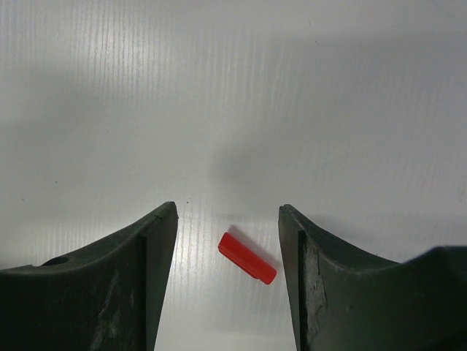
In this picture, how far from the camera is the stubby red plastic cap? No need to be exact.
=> 18 centimeters
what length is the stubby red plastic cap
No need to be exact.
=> 4 centimeters
